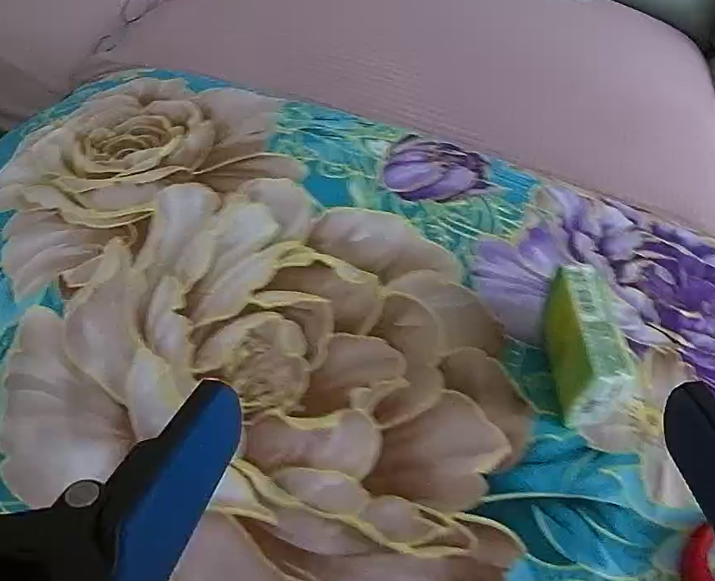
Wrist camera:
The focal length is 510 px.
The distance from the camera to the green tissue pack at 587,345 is 19.4 cm.
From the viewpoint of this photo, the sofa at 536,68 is 43.5 cm away.
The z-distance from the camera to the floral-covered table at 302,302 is 26.3 cm.
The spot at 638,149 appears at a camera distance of 36.7 cm.
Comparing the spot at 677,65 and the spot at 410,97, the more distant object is the spot at 677,65.
